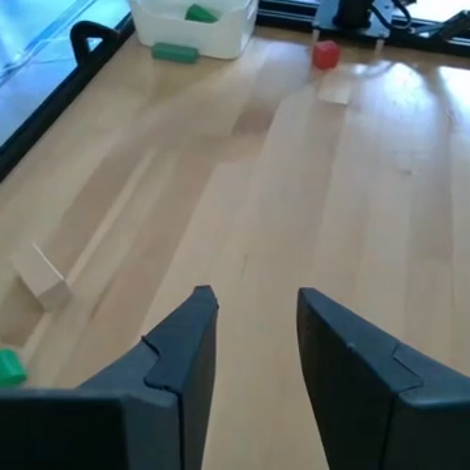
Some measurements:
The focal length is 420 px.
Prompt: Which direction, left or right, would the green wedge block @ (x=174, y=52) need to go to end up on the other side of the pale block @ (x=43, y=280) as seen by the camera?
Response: left

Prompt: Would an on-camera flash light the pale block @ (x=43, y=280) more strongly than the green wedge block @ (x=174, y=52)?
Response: yes

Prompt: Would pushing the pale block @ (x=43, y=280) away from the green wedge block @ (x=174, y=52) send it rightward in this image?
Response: no

